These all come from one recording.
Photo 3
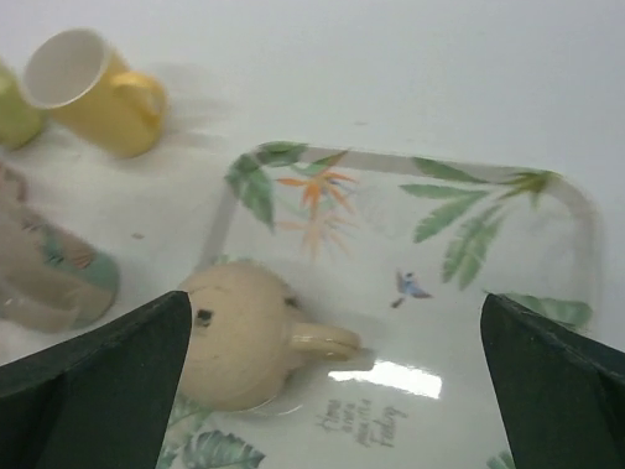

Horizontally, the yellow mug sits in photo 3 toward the left.
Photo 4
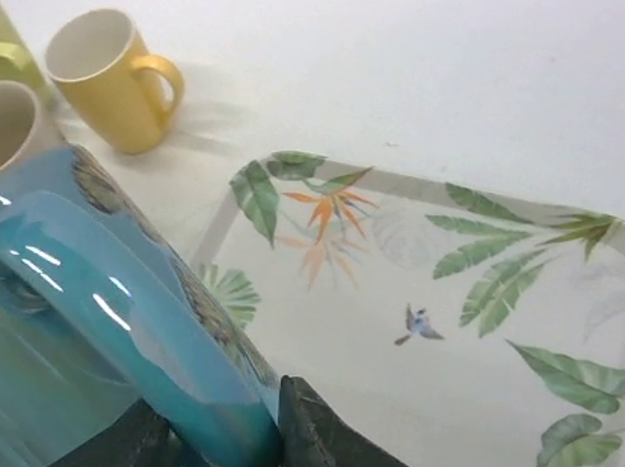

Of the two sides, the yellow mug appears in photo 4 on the left.
